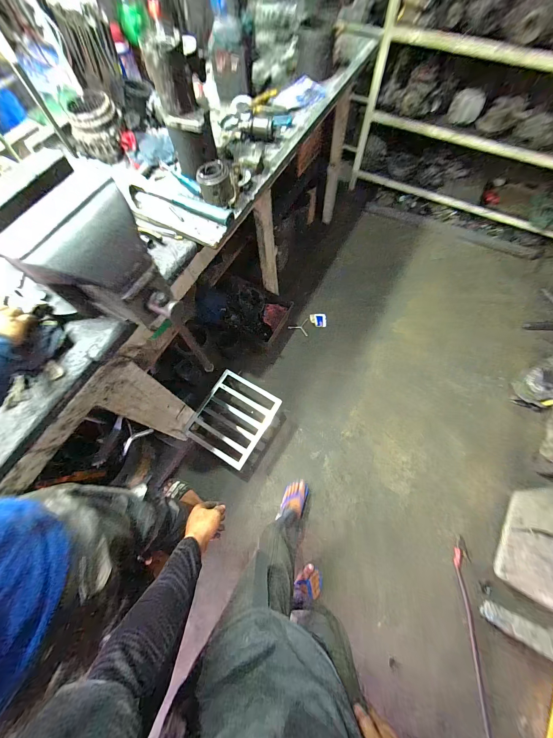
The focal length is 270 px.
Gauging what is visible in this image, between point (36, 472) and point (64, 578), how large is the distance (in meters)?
0.296

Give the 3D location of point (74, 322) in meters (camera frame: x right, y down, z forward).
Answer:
(-0.485, -0.113, 0.649)

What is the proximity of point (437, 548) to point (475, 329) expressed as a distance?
1.315 meters

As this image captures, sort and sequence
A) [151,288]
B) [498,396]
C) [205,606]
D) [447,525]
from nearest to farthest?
[151,288] → [205,606] → [447,525] → [498,396]

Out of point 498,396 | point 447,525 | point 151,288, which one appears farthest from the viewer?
point 498,396

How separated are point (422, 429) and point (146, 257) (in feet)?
4.700

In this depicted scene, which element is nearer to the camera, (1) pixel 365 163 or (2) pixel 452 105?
(2) pixel 452 105

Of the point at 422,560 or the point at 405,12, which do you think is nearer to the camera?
the point at 422,560

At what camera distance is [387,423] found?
4.581 ft

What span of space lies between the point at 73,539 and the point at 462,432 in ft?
5.284

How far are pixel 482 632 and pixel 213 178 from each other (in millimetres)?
1841

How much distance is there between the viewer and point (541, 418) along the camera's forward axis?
4.533ft

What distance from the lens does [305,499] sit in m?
1.239

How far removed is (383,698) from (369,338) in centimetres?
152.8

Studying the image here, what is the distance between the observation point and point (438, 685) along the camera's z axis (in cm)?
102.0

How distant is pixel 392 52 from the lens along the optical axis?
4.970 feet

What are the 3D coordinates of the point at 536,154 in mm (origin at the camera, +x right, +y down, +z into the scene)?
(1447, -1196, 1505)

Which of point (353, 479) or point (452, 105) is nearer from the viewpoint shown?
point (353, 479)

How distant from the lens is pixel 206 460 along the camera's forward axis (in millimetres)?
1363

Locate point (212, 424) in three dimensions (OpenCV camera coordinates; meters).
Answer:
(-0.289, 0.252, 1.222)

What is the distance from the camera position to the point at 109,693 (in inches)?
9.86

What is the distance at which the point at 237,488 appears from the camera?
4.292ft

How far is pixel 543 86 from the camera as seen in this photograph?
1.333 m
